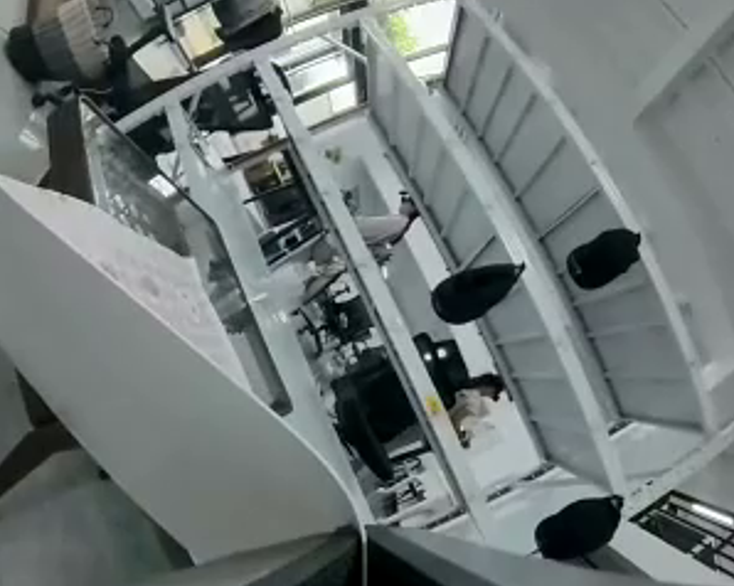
### Camera distance of the spot at pixel x=407, y=368 (m)?
Roughly 0.97 metres

### closer one? the spot at pixel x=449, y=459 / the spot at pixel x=636, y=52
The spot at pixel x=449, y=459

### Judge whether the spot at pixel x=676, y=481 lies more than 0.7 metres away from the camera. True or false?
True

### Out of the spot at pixel x=548, y=30 and the spot at pixel x=609, y=45, which is closer in?
The spot at pixel x=609, y=45

### Please tell me the depth of the spot at pixel x=316, y=8 as seen from the camera. Use m.
Roughly 3.79 metres

